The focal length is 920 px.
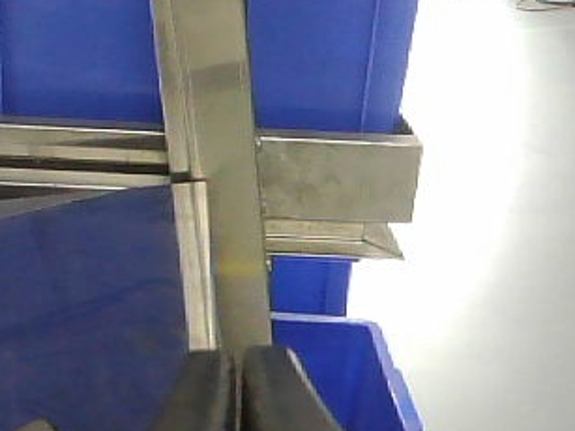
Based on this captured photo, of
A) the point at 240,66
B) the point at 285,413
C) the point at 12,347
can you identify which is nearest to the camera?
the point at 285,413

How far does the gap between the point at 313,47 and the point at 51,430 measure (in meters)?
0.44

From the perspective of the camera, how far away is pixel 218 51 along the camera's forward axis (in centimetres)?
62.7

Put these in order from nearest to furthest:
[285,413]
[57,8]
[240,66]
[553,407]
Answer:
[285,413] → [240,66] → [57,8] → [553,407]

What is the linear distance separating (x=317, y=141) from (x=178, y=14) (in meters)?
0.17

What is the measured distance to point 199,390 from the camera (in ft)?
0.36

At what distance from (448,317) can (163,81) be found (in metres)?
1.77

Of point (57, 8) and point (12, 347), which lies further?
point (57, 8)

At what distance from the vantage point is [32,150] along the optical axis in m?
0.69

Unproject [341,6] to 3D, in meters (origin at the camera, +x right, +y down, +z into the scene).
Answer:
(0.043, -0.166, 0.733)

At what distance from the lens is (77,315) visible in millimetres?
490

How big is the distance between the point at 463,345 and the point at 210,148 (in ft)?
5.38

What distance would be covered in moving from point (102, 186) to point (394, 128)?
25.3cm

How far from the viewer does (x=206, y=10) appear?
0.61 m

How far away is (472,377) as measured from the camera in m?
2.07

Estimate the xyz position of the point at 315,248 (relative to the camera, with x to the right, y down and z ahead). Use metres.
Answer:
(0.024, 0.028, 0.793)

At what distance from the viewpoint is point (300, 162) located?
29.17 inches

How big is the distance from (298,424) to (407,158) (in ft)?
2.16

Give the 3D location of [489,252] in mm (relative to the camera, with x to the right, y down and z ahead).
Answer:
(559, 102, 2613)

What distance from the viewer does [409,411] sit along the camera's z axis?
1.16 meters

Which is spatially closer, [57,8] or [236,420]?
[236,420]

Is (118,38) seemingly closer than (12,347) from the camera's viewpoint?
No

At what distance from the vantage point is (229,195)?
2.203ft
